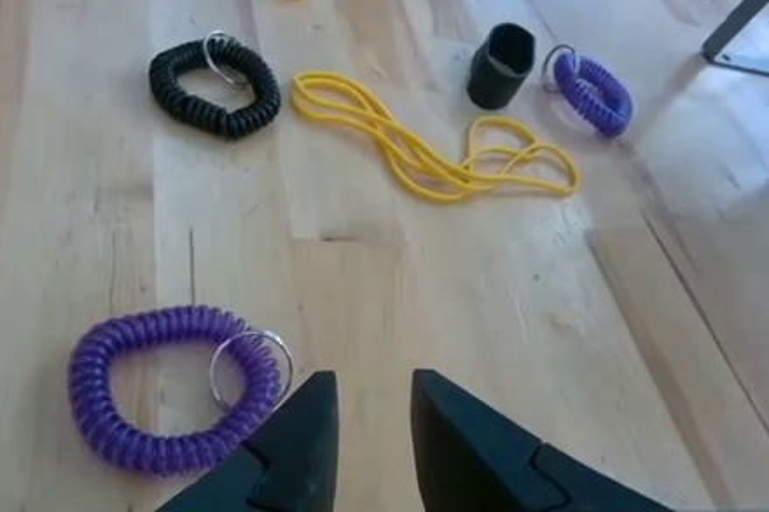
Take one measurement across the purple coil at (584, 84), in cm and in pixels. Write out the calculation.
Actual span ≈ 5.1 cm
Endpoints: (557, 57), (627, 126)
Span in pixels = sqrt((627 - 557)^2 + (126 - 57)^2) = 98 px
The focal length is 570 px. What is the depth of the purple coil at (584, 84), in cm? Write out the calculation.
Depth = focal length * actual span / span in pixels = 570 * 5.1 / 98 = 29.7 cm
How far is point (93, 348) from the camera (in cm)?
15.0
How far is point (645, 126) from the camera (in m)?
0.318
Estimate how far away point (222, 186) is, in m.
0.203
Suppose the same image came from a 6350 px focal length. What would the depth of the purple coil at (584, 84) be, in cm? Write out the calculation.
Depth = focal length * actual span / span in pixels = 6350 * 5.1 / 98 = 330.5 cm
